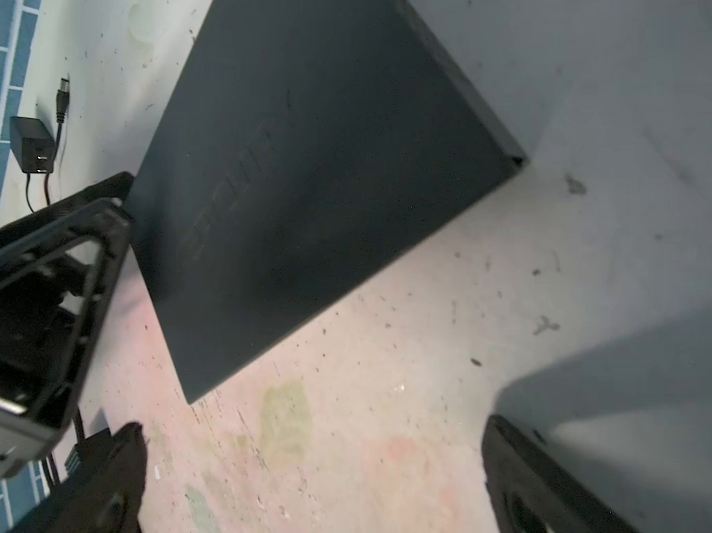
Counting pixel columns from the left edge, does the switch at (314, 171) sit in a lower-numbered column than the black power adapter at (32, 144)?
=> no
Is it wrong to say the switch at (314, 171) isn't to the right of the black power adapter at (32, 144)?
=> yes
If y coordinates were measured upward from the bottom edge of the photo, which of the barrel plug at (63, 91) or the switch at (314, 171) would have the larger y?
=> the barrel plug
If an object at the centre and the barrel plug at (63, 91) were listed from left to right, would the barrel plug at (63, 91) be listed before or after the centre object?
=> before
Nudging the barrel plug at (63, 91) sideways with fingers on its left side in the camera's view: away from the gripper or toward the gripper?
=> toward the gripper
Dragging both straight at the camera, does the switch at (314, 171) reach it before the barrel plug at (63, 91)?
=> yes
